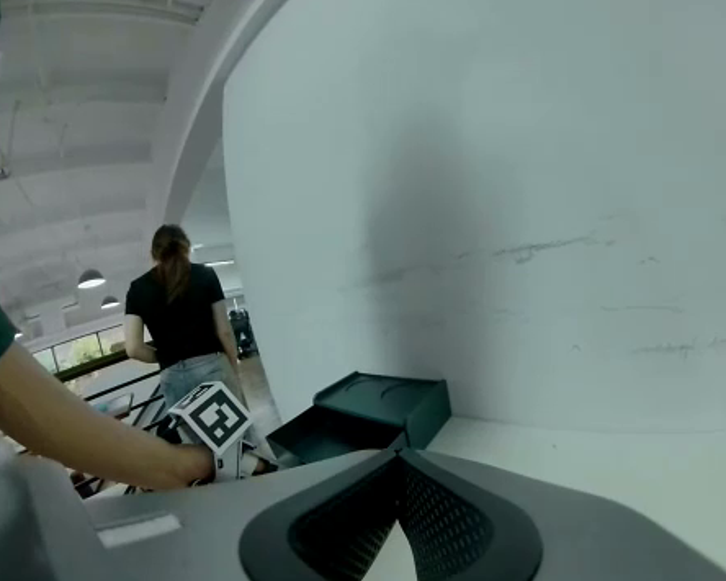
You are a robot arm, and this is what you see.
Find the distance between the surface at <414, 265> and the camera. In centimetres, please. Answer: I'd estimate 43.7 cm.
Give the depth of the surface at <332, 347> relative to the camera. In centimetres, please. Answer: 63.4 cm.
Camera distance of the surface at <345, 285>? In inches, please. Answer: Maybe 22.2 in.
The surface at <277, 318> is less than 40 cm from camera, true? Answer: No.
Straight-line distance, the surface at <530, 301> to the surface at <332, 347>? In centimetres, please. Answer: Roughly 47.7 cm.
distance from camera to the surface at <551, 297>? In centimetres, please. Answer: Maybe 28.6 cm.
